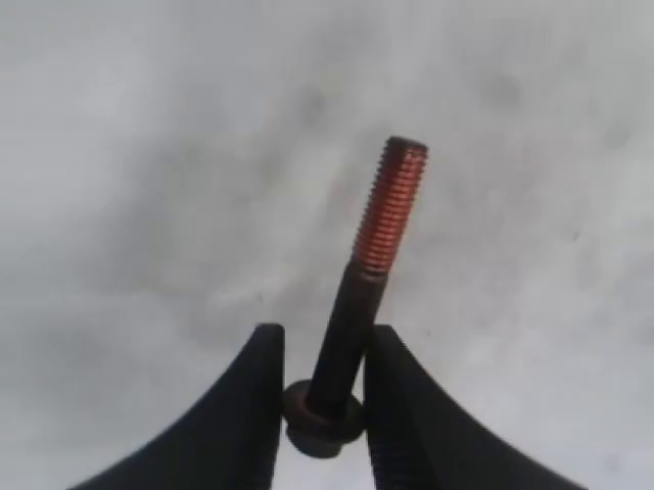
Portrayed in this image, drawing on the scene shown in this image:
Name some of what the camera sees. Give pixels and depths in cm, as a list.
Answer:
- white bench cover [144,153]: 12.1 cm
- bolt [359,280]: 9.8 cm

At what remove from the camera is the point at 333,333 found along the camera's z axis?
10.4 centimetres

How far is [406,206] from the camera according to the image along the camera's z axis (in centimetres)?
9.3

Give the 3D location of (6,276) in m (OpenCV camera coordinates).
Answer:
(-0.089, 0.015, 0.139)

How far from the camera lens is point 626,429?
25.6 cm

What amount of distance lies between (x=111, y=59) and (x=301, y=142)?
0.046 meters

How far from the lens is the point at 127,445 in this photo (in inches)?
7.81

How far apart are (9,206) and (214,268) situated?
2.11 inches

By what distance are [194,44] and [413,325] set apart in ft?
0.389

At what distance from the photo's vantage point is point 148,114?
0.377 ft

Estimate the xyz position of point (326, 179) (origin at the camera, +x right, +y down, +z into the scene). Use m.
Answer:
(-0.001, -0.012, 0.133)

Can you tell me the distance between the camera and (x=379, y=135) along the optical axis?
0.127m

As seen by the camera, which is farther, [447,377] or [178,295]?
[447,377]

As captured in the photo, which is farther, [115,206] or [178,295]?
[178,295]

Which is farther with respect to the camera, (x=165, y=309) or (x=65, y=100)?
(x=165, y=309)

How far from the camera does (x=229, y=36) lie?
0.348 feet

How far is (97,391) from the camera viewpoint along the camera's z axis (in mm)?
175

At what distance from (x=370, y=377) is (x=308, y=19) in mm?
77
